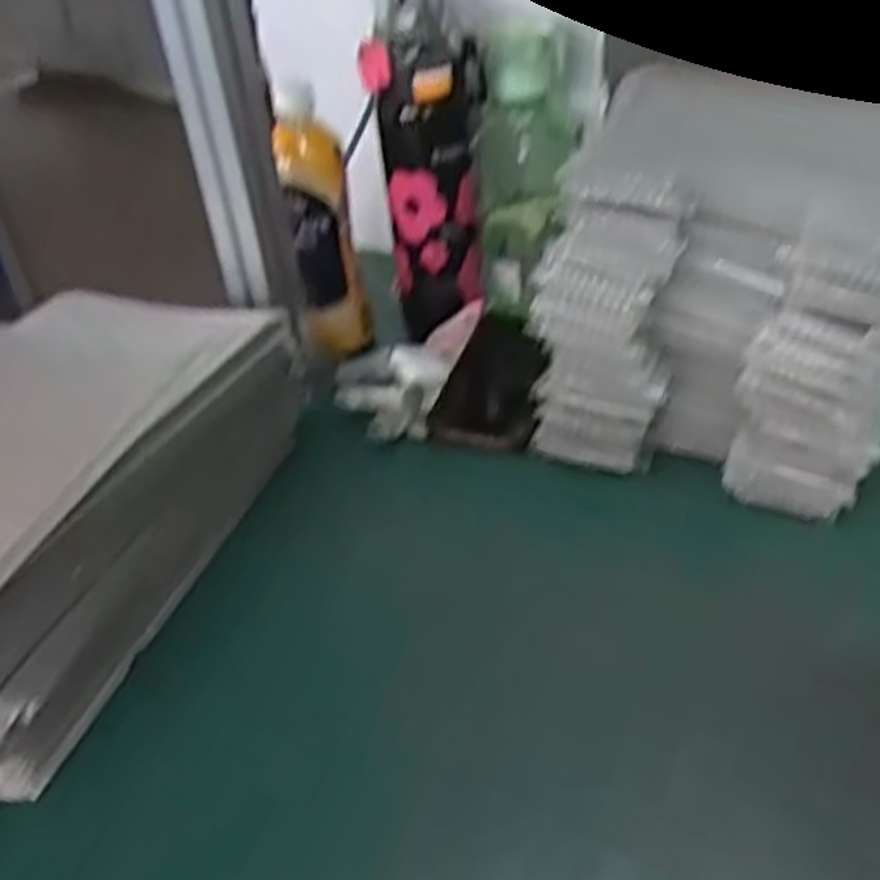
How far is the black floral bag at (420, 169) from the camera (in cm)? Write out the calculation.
Edges: (375, 32), (430, 334)
True span ≈ 25.0 cm
Span in the image = sqrt((430 - 375)^2 + (334 - 32)^2) = 307 px
Focal length ≈ 1000 px
Depth = focal length * true span / span in the image = 1000 * 25.0 / 307 = 81.4 cm
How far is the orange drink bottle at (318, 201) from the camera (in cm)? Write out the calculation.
Edges: (293, 79), (344, 360)
True span ≈ 23.5 cm
Span in the image = sqrt((344 - 293)^2 + (360 - 79)^2) = 286 px
Depth = focal length * true span / span in the image = 1000 * 23.5 / 286 = 82.2 cm
